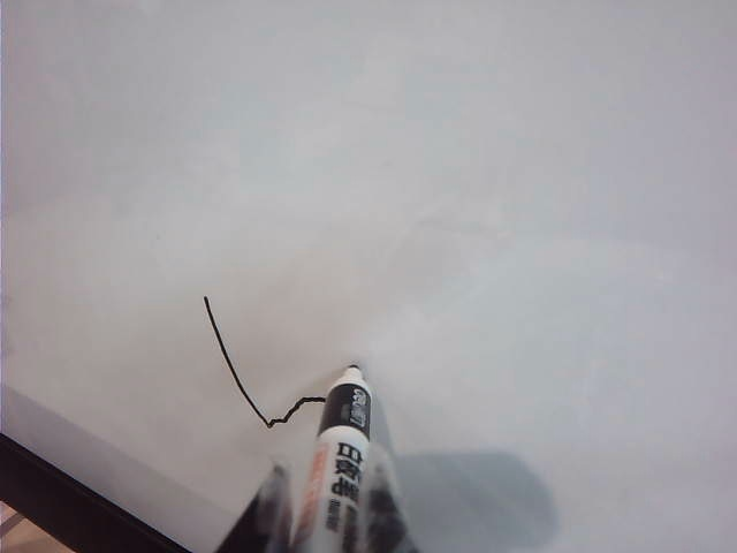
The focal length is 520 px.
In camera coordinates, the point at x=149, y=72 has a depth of 18.5 centimeters.
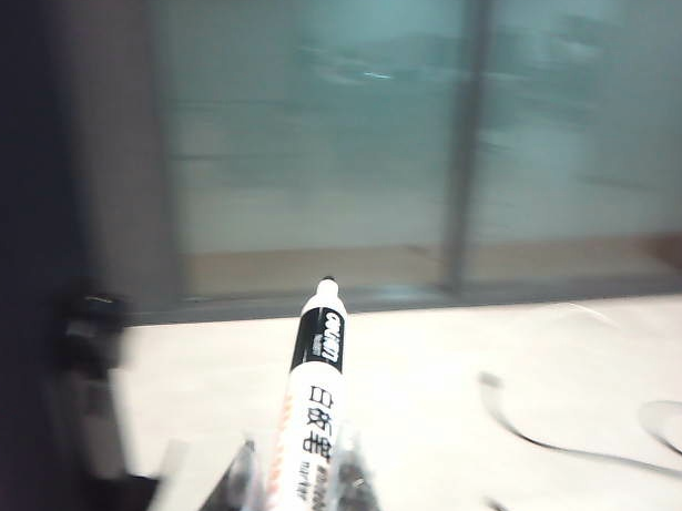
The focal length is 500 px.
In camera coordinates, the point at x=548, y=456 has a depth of 127.7 centimeters.
